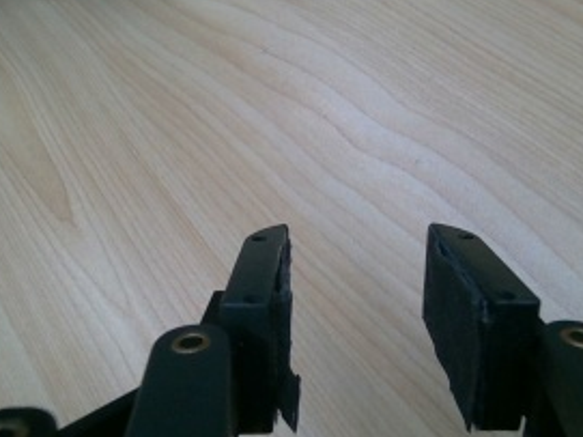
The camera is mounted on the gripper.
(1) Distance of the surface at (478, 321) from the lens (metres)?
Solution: 0.071 m
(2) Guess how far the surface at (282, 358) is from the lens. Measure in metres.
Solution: 0.080 m
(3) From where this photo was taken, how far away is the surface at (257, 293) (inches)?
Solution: 3.0 in
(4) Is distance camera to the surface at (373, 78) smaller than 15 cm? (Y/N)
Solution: N
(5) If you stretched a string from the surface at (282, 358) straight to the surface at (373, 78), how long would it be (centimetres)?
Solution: 15.2 cm
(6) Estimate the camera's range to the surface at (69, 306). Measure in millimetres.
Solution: 181 mm
